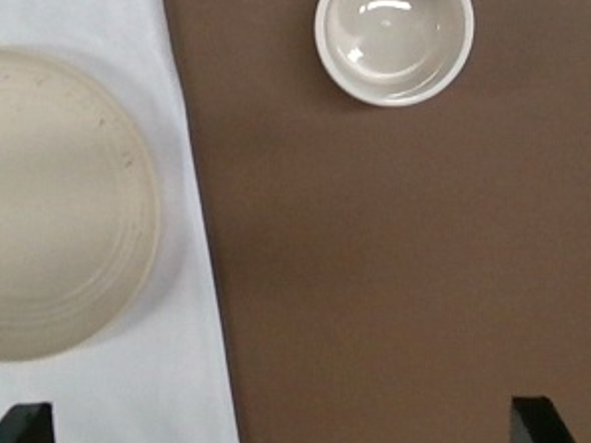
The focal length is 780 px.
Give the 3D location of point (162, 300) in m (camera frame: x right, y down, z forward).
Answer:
(-0.098, 0.057, 0.589)

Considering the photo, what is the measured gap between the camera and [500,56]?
54.0 cm

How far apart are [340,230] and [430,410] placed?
0.157 meters

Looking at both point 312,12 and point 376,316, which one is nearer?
point 312,12

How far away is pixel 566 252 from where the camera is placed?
571 millimetres

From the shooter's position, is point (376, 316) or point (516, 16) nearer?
point (516, 16)

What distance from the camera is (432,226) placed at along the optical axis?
1.875ft

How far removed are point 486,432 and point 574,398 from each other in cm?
7.2

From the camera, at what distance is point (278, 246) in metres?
0.580

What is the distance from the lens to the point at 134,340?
0.597 m

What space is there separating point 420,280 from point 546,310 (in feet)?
0.321

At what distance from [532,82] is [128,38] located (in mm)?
291

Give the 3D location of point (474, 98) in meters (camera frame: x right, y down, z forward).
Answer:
(0.129, -0.089, 0.548)

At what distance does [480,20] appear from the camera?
1.753 ft

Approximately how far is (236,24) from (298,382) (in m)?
0.272

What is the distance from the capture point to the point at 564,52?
1.760ft

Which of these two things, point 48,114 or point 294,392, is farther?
point 294,392

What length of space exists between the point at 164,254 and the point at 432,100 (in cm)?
22.6

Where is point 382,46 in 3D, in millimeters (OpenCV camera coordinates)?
(62, -124, 538)

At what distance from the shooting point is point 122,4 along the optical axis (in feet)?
1.770

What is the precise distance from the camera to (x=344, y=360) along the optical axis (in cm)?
59.9
